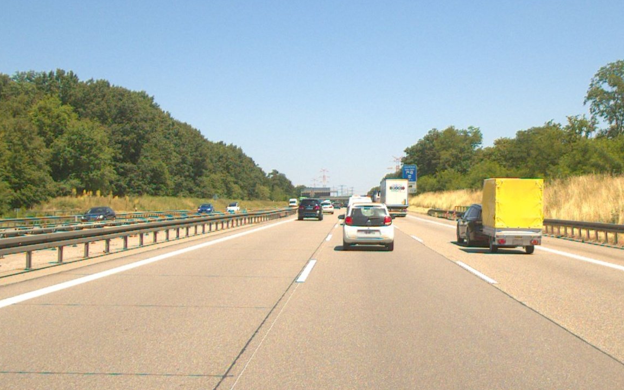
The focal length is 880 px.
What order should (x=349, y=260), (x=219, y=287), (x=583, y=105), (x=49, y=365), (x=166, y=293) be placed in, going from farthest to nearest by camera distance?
(x=583, y=105) → (x=349, y=260) → (x=219, y=287) → (x=166, y=293) → (x=49, y=365)

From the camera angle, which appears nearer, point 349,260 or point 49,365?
point 49,365

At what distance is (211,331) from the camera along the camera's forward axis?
10461 millimetres

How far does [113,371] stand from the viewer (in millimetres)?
8027

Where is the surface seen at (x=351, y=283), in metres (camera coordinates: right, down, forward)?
(0.76, 1.61, 16.58)

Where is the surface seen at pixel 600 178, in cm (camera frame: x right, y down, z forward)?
(1869, -103, 5556)

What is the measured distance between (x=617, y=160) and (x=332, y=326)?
2007 inches

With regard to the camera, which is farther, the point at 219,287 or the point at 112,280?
the point at 112,280

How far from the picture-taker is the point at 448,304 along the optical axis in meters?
13.3

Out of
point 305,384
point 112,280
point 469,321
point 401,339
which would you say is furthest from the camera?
point 112,280

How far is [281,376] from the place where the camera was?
7.77m

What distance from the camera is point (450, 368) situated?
8.13 meters

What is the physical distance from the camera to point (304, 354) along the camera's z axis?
9.00 metres

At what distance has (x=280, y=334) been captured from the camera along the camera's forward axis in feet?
33.4

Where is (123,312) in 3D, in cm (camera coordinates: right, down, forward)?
(-256, 153, 1222)

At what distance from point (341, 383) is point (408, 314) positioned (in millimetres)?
4632

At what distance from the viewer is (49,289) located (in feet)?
49.8

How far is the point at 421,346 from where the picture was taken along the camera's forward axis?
9.46 metres

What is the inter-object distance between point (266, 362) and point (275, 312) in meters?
3.80

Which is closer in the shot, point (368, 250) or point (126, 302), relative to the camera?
point (126, 302)

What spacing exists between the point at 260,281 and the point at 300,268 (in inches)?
133

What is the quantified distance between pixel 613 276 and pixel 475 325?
8.76 metres

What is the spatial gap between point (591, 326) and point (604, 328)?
0.56ft
